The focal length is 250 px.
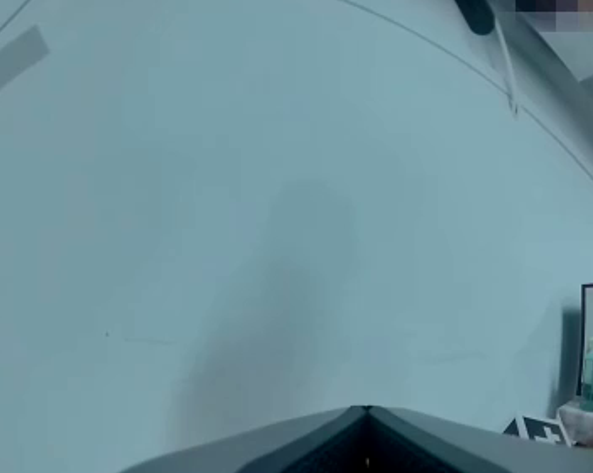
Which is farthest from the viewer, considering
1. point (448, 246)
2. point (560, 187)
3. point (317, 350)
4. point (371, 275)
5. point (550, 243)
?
point (560, 187)

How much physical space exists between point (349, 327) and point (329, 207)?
0.858 ft

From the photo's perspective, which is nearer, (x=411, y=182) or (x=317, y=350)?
(x=317, y=350)

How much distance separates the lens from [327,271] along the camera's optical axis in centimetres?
51.9

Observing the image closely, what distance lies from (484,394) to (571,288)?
766 mm

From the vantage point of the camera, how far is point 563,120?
1071 millimetres

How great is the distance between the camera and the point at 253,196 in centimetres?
53.4

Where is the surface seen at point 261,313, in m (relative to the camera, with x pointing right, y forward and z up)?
(-0.069, 0.476, -0.145)

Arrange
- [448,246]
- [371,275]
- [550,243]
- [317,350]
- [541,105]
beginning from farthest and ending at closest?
[541,105] > [550,243] > [448,246] > [371,275] > [317,350]

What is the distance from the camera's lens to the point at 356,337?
0.49 metres

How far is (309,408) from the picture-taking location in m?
0.44

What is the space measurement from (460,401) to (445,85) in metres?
1.05

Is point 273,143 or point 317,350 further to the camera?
point 273,143

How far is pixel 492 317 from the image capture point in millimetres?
567

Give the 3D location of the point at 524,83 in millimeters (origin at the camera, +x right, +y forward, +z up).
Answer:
(1209, 1002, 962)

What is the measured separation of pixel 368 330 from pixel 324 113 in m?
0.53

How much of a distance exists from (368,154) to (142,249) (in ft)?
1.75

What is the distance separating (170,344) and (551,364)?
123.9 centimetres

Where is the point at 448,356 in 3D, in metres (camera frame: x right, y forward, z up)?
(0.375, 0.512, -0.299)

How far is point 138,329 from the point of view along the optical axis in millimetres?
431

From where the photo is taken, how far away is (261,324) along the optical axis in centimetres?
47.0

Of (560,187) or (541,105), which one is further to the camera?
(541,105)

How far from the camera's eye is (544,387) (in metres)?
0.54
